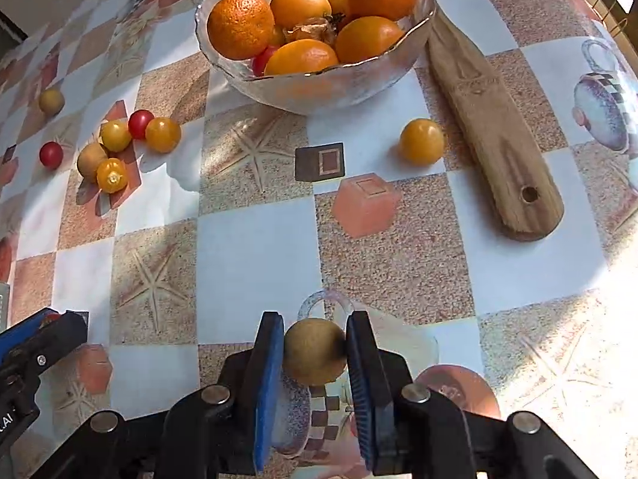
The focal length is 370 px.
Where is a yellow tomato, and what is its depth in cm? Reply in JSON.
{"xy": [422, 141], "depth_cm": 15.3}
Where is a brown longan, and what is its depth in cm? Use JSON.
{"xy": [313, 350], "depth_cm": 12.0}
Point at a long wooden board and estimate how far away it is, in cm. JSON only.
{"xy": [490, 138], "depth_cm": 15.0}
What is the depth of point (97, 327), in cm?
18.7
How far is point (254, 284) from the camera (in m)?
0.17
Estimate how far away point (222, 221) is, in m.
0.18
